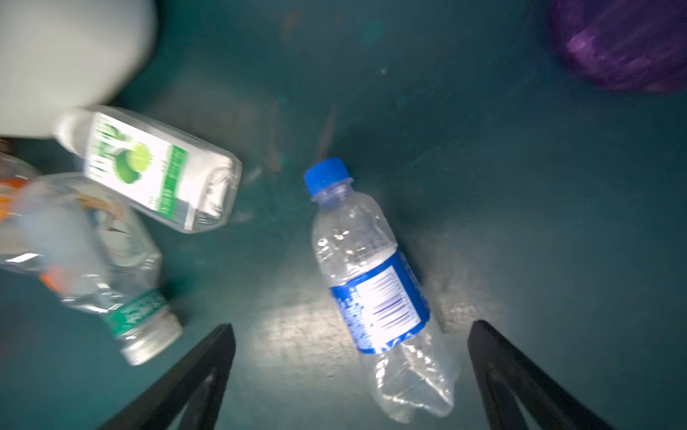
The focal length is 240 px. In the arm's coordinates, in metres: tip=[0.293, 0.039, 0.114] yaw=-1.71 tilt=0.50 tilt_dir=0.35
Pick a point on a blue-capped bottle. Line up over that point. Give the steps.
Blue-capped bottle: at (409, 369)
Spot straight below the gripper: (363, 289)
Error right in the image ≈ 0.026 m
Error up in the image ≈ -0.043 m
Image right, in the arm's axes = (cos(yaw), sin(yaw)) = (cos(-1.71), sin(-1.71)) = (-0.139, -0.990)
Image up, in the arm's axes = (-sin(yaw), cos(yaw)) = (0.990, -0.139)
Move = error right × image right + error up × image up = 0.026 × (-0.139, -0.990) + (-0.043) × (0.990, -0.139) = (-0.046, -0.020) m
Goal = tip + move = (0.293, 0.039) + (-0.046, -0.020) = (0.247, 0.019) m
Distance to move = √((-0.046)² + (-0.020)²) = 0.050 m
Already lined up (within 0.02 m)? 0.050 ≥ 0.02, so no
